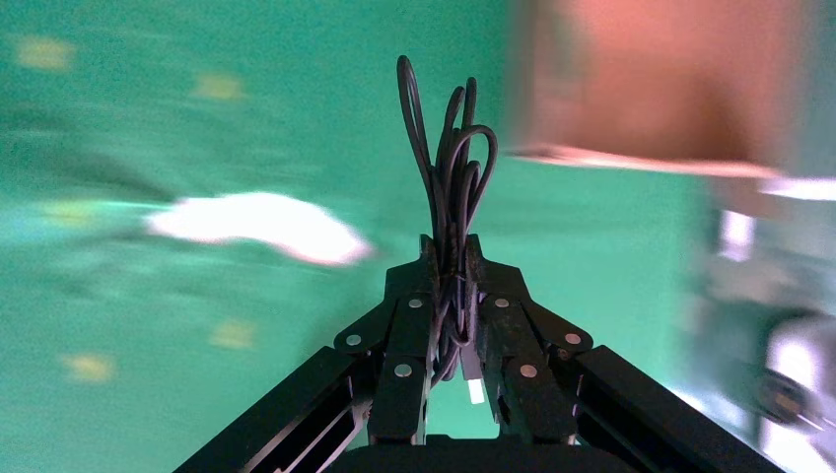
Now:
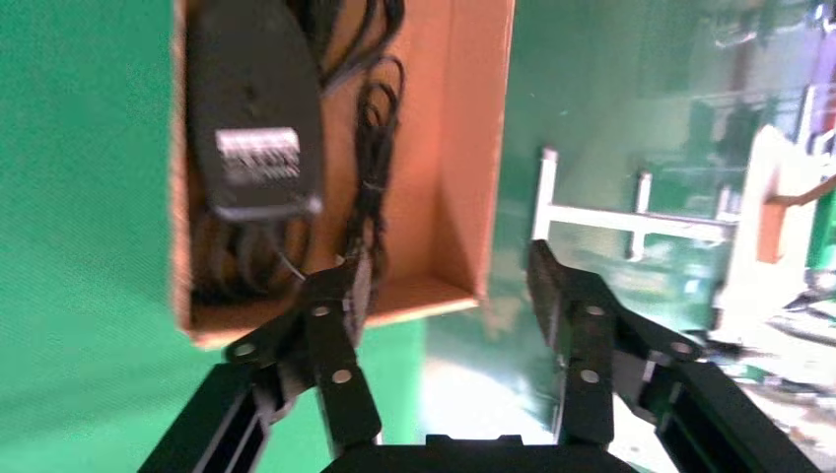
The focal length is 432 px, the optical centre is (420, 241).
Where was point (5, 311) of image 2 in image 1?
[332, 79]
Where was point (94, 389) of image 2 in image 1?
[385, 158]
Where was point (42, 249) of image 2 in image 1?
[354, 31]
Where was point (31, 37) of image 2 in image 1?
out of view
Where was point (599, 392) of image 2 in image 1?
on the gripper
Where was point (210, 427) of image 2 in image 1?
on the gripper
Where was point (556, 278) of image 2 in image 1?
on the gripper
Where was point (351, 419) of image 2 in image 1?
on the gripper
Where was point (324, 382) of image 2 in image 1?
on the gripper
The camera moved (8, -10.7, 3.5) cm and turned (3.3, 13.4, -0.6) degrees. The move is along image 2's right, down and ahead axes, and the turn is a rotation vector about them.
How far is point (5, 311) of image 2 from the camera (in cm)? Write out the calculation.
Match in image 1: (332, 79)
Lens distortion: small
With the camera's turn undone = (332, 79) rotated by (-3.3, -13.4, 0.6) degrees = (224, 94)
Parallax in x = 224 - 5 = 219 px
Pixels from centre = 224 - 420 = -196 px
Depth = (focal length * move right - pixels from centre * move ahead) / parallax = (432 * 8 - (-196) * 3.5) / 219 = (3456 - (-686)) / 219 = 4142 / 219 = 18.9 cm
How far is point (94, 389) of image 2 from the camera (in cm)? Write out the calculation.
Match in image 1: (385, 158)
Lens distortion: small
With the camera's turn undone = (385, 158) rotated by (-3.3, -13.4, 0.6) degrees = (281, 179)
Parallax in y = 179 - 389 = -210 px
Pixels from centre = 179 - 241 = -62 px
Depth = (focal length * move down - pixels from centre * move ahead) / parallax = (432 * (-10.7) - (-62) * 3.5) / (-210) = (-4622.4 - (-217)) / (-210) = -4405.4 / (-210) = 21.0 cm
